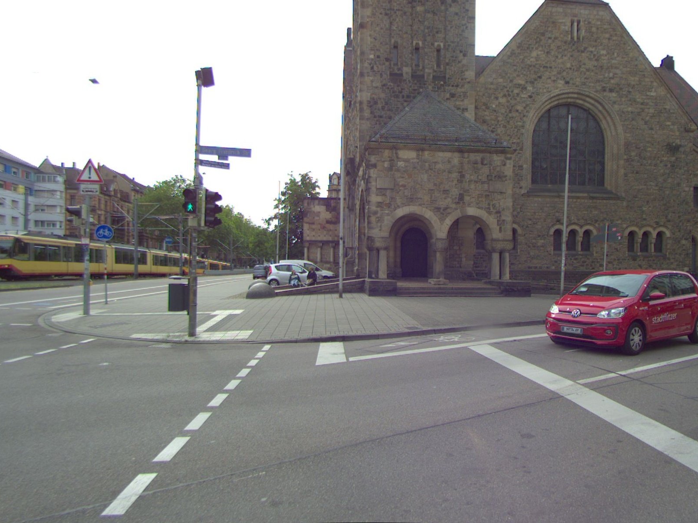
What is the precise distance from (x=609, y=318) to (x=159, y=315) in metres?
11.5

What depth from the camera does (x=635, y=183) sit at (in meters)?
28.2

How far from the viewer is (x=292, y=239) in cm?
5093

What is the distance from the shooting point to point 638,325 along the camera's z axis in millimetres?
7438

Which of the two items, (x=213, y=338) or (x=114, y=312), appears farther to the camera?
(x=114, y=312)

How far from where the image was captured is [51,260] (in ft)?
120

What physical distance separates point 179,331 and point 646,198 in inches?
1210

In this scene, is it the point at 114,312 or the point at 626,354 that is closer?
the point at 626,354

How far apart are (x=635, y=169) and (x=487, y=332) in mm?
25737

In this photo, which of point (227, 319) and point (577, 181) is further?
point (577, 181)

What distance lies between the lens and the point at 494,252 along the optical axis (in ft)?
66.6

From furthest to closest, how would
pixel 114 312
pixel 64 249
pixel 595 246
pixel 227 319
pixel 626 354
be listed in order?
pixel 64 249
pixel 595 246
pixel 114 312
pixel 227 319
pixel 626 354

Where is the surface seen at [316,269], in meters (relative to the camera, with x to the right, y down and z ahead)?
(-2.29, 0.54, 30.79)

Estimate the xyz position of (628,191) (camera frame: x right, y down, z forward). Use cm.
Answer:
(1893, -454, 2814)

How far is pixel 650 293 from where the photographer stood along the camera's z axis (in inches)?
296

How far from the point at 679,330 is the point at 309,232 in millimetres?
29106

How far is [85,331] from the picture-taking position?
10.4 meters

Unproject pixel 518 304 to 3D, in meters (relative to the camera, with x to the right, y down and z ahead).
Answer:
(5.96, 1.46, 14.74)

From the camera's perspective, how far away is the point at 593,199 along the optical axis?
27950 millimetres

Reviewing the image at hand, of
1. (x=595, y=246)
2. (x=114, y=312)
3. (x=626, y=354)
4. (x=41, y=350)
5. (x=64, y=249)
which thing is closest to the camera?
(x=626, y=354)

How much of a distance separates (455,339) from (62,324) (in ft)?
32.0

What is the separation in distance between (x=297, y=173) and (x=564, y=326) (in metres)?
46.7

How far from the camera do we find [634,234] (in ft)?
92.6
